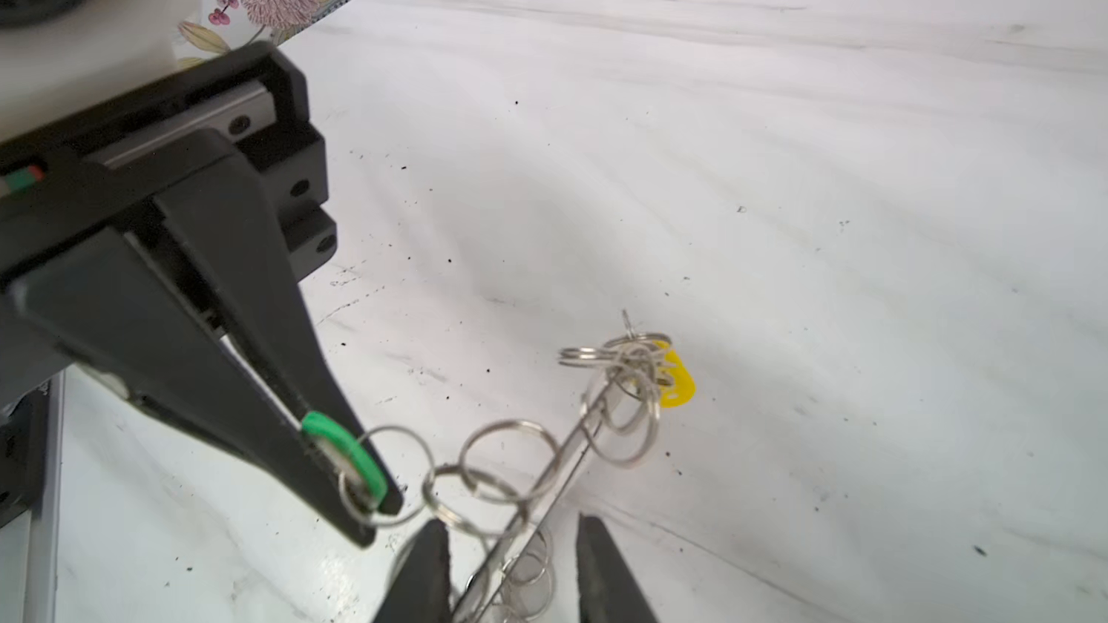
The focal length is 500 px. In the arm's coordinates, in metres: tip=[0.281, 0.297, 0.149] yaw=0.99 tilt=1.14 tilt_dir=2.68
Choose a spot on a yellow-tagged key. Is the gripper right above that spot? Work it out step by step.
Yellow-tagged key: at (681, 380)
Where the gripper would land: (590, 613)
Gap right in the image ≈ 0.054 m
Gap up in the image ≈ 0.087 m
Image right, in the arm's axes = (cos(yaw), sin(yaw)) = (cos(0.99), sin(0.99)) = (0.549, 0.836)
Image up, in the arm's axes = (-sin(yaw), cos(yaw)) = (-0.836, 0.549)
Move = gap right × image right + gap up × image up = 0.054 × (0.549, 0.836) + 0.087 × (-0.836, 0.549) = (-0.043, 0.093) m
Goal = tip + move = (0.281, 0.297) + (-0.043, 0.093) = (0.238, 0.390) m
Length of the move = √((-0.043)² + 0.093²) = 0.102 m
Lined up (within 0.02 m)? 0.102 ≥ 0.02, so no
